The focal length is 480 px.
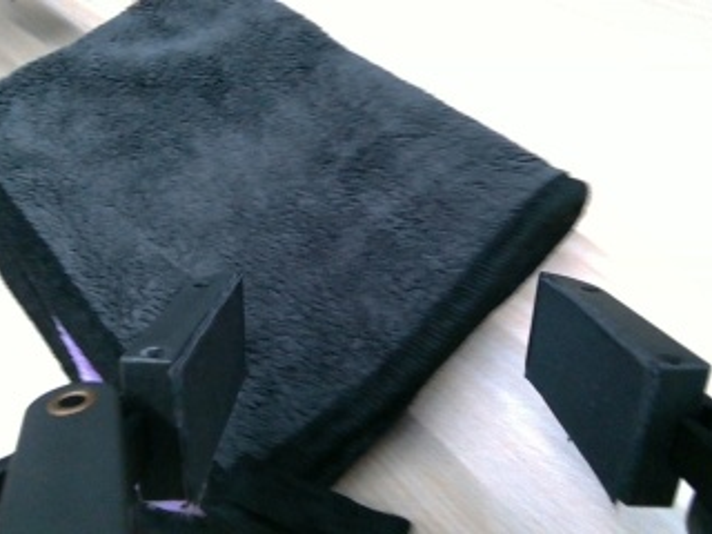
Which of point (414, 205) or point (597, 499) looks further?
point (414, 205)

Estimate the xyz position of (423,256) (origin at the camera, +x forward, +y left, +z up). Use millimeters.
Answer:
(158, -22, 3)

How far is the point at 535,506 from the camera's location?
0.394 feet

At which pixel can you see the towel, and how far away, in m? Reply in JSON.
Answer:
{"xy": [259, 167], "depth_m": 0.179}

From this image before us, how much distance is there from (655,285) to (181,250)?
0.156 m

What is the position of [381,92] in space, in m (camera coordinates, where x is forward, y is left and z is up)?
(0.196, -0.010, 0.071)

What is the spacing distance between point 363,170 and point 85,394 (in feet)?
0.433

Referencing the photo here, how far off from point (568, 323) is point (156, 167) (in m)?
0.152

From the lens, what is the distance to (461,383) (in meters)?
0.139

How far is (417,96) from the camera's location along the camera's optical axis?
0.195 meters

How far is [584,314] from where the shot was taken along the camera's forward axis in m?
0.085

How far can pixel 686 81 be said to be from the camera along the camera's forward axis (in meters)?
0.229

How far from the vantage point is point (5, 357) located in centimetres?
14.1

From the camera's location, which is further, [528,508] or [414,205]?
[414,205]

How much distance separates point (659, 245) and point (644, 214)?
14 mm

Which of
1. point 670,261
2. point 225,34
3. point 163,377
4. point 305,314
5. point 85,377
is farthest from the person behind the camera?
point 225,34

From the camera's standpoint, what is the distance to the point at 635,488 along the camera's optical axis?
0.075 metres

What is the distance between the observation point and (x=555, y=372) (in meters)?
0.094
